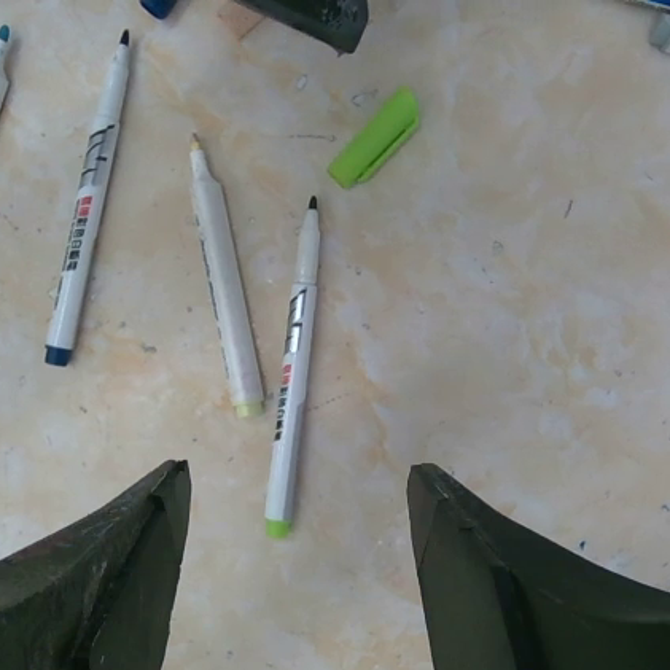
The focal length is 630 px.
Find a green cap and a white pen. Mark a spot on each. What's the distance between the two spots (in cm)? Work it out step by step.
Green cap: pixel (397, 120), depth ≈ 23.5 cm
White pen: pixel (304, 290), depth ≈ 24.2 cm
Difference in the image plane ≈ 7.3 cm
Depth difference = 24.2 − 23.5 = 0.7 cm
Distance = √(difference in the image plane² + depth difference²) = √(7.3² + 0.7²) = 7.3 cm
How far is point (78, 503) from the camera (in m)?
0.26
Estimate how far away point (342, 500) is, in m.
0.25
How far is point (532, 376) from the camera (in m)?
0.24
